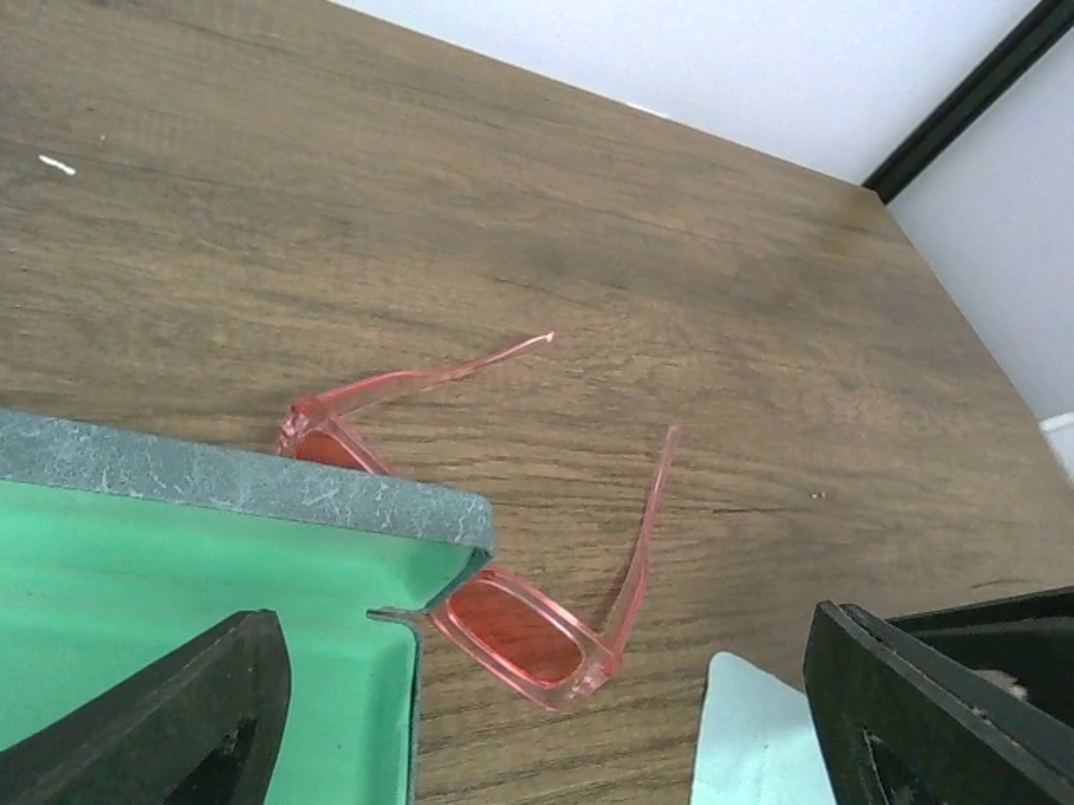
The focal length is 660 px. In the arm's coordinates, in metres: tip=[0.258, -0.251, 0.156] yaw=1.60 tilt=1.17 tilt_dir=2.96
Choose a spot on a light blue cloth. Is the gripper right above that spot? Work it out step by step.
Light blue cloth: pixel (759, 750)
Going straight down, the gripper lands at: (335, 800)
Gap right in the image ≈ 0.169 m
Gap up in the image ≈ 0.028 m
Image right, in the arm's axes = (cos(yaw), sin(yaw)) = (cos(1.60), sin(1.60)) = (-0.029, 1.000)
Image up, in the arm's axes = (-sin(yaw), cos(yaw)) = (-1.000, -0.029)
Move = gap right * image right + gap up * image up = 0.169 * (-0.029, 1.000) + 0.028 * (-1.000, -0.029) = (-0.033, 0.168) m
New position = tip + move = (0.258, -0.251) + (-0.033, 0.168) = (0.225, -0.083) m
Distance to move = sqrt((-0.033)^2 + 0.168^2) = 0.171 m
Lined up (within 0.02 m)? 0.171 >= 0.02, so no
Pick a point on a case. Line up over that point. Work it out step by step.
Case: pixel (140, 537)
Going straight down, the gripper lands at: (335, 800)
Gap right in the image ≈ -0.069 m
Gap up in the image ≈ 0.047 m
Image right, in the arm's axes = (cos(yaw), sin(yaw)) = (cos(1.60), sin(1.60)) = (-0.029, 1.000)
Image up, in the arm's axes = (-sin(yaw), cos(yaw)) = (-1.000, -0.029)
Move = gap right * image right + gap up * image up = -0.069 * (-0.029, 1.000) + 0.047 * (-1.000, -0.029) = (-0.045, -0.070) m
New position = tip + move = (0.258, -0.251) + (-0.045, -0.070) = (0.213, -0.321) m
Distance to move = sqrt((-0.045)^2 + (-0.070)^2) = 0.083 m
Lined up already (within 0.02 m)? 0.083 >= 0.02, so no
